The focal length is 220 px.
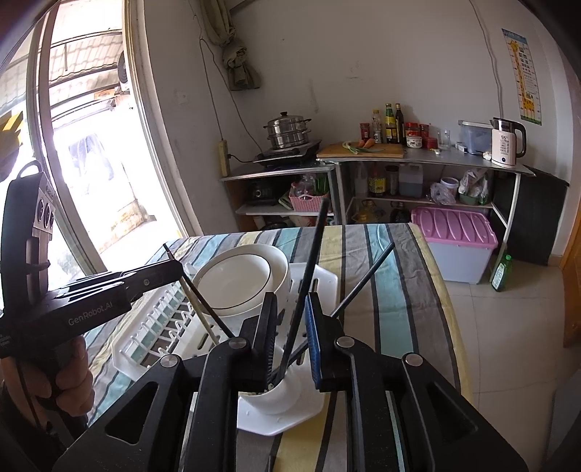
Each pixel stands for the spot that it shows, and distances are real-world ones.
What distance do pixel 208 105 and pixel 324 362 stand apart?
4.913ft

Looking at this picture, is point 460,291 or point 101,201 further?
point 101,201

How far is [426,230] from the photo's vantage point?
1.05 metres

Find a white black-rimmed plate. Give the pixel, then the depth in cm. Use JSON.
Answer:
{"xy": [240, 280], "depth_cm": 34.2}

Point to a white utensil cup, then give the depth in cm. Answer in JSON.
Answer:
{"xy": [280, 396], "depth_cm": 18.0}

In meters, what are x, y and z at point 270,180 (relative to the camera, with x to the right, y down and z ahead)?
(-0.117, -0.411, 1.411)

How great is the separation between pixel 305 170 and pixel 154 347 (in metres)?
1.00

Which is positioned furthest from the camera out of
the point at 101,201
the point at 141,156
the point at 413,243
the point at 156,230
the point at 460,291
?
the point at 156,230

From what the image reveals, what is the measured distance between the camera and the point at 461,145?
91.9 cm

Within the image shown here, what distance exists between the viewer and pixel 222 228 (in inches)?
56.84

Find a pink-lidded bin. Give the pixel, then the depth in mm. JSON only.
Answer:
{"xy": [457, 240], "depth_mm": 912}

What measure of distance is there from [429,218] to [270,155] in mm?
1003

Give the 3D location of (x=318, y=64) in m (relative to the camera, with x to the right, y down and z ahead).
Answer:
(0.196, -1.173, 1.111)

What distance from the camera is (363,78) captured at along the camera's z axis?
1.06 m

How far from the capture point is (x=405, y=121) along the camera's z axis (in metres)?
1.10

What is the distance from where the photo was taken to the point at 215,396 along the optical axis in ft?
0.15

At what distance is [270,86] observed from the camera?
1.31 metres

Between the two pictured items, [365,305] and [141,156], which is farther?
[141,156]

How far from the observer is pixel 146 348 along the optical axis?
0.30m

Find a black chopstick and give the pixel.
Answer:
[309,269]

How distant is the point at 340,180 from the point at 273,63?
1021 millimetres
